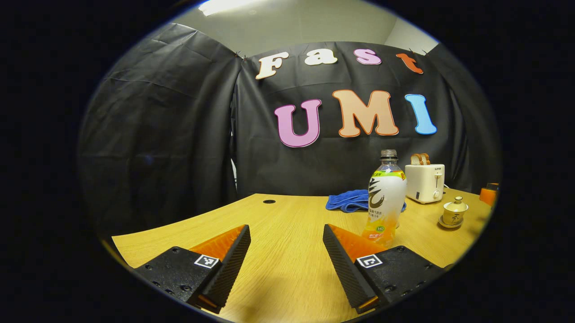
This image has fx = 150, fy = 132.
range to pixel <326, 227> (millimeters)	142
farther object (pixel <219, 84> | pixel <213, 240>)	pixel <219, 84>
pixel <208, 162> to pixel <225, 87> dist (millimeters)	583
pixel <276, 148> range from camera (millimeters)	846
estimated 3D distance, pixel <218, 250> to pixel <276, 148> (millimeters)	784
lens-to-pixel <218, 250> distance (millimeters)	83
